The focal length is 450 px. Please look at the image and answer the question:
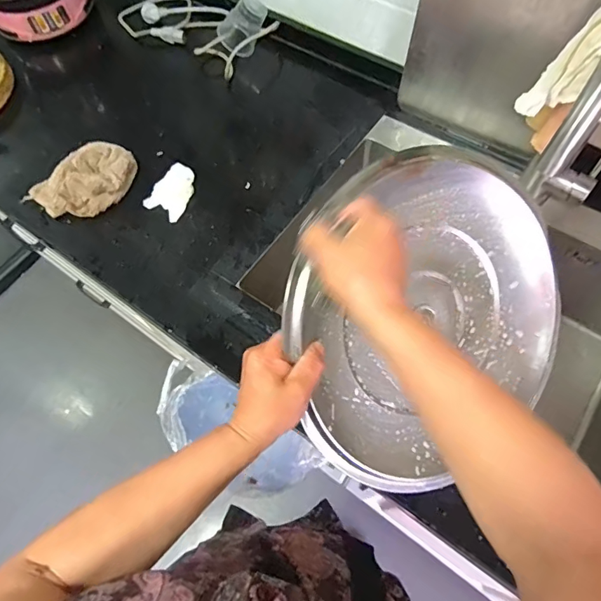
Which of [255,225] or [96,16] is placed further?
[96,16]

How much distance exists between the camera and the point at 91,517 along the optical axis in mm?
343

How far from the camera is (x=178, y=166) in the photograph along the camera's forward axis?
0.72 metres

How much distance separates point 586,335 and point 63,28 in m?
1.11

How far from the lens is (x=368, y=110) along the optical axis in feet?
2.54

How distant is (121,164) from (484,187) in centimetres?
54.7

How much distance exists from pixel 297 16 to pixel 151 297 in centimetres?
55.3

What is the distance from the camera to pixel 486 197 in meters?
0.47

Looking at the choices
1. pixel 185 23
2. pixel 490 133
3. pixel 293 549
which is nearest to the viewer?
pixel 293 549

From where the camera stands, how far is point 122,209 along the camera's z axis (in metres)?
0.71

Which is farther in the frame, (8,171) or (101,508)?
(8,171)

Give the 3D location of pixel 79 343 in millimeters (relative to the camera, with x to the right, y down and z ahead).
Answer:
(-711, 138, 1453)

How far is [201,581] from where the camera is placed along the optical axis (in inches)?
11.14

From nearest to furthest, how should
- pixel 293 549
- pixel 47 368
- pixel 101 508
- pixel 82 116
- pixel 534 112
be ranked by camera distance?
pixel 101 508, pixel 293 549, pixel 534 112, pixel 82 116, pixel 47 368

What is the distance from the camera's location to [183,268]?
25.93 inches

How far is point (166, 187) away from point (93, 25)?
1.611ft

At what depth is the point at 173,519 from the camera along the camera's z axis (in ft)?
1.15

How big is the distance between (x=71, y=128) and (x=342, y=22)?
661 mm

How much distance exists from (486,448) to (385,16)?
0.71 metres

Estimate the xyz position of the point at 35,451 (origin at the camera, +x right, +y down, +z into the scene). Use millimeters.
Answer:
(-856, 488, 1460)

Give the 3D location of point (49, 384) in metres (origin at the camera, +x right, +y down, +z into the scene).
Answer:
(-0.807, 0.269, 1.451)

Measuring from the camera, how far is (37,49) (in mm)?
932

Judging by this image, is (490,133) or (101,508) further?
(490,133)
